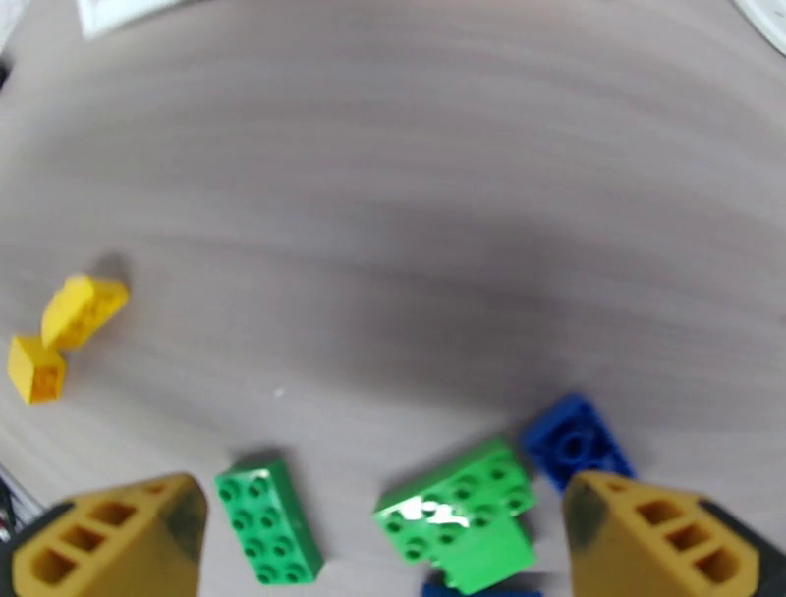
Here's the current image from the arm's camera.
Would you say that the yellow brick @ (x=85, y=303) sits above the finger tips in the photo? Yes
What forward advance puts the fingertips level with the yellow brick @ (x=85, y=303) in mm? About 93 millimeters
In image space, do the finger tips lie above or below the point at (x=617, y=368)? Below
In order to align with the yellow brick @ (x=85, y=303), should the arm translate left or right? Left
